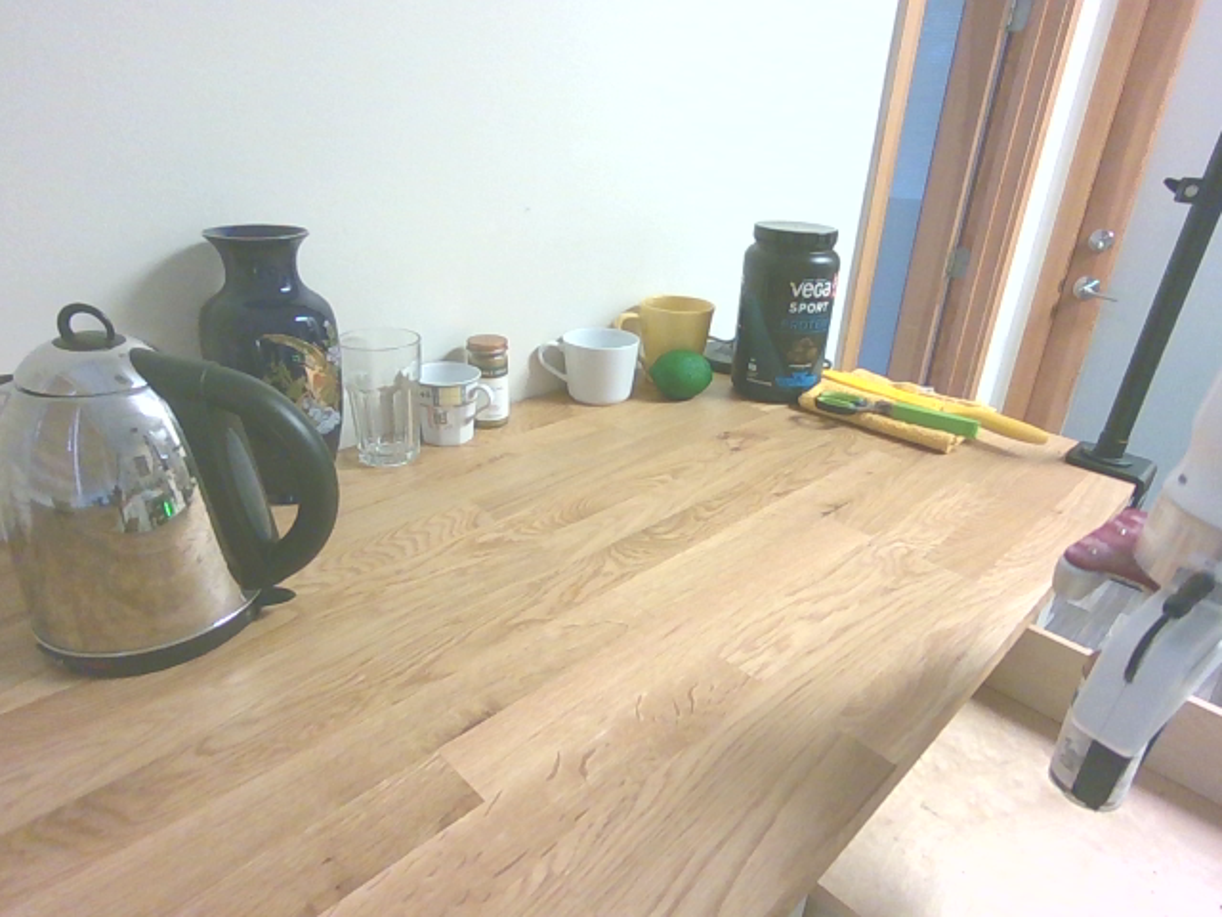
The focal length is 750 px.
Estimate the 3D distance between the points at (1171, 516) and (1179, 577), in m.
0.034
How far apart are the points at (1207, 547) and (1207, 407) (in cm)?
7.5
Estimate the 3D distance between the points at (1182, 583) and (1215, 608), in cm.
1.9
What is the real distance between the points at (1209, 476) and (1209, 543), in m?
0.036
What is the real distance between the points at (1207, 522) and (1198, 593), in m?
0.039
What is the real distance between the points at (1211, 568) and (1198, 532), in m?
0.020
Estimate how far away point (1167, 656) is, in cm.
38.6
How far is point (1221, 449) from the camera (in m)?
0.392
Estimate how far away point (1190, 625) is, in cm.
39.8
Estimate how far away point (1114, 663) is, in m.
0.403
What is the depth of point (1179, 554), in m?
0.415
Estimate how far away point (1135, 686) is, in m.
0.396
